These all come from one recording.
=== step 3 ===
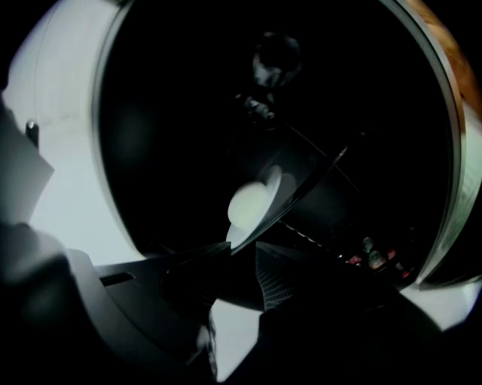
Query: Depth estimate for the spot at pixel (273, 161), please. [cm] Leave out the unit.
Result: 31.2
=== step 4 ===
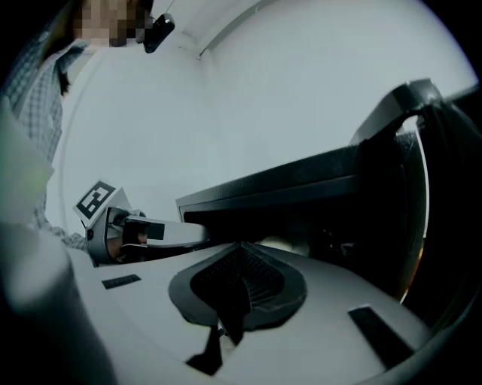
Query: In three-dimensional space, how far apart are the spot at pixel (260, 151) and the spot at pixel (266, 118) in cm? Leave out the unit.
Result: 18.2
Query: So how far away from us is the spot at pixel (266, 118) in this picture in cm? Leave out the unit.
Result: 53.8
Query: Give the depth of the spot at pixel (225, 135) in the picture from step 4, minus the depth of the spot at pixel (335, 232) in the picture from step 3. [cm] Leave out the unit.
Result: 36.0
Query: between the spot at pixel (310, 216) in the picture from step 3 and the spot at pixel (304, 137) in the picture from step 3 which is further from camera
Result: spot at pixel (310, 216) in the picture from step 3
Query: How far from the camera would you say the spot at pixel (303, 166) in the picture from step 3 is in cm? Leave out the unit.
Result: 29.5
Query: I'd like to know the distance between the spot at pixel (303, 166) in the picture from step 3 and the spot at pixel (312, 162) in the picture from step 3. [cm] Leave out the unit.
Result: 2.6
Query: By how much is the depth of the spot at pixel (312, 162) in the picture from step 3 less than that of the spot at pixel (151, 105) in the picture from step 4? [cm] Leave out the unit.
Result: 18.0
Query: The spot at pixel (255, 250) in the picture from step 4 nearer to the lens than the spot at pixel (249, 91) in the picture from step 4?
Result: Yep.
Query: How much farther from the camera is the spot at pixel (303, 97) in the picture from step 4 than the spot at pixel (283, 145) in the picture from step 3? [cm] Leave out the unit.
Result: 11.3
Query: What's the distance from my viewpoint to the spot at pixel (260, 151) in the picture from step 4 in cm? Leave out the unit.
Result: 59.2
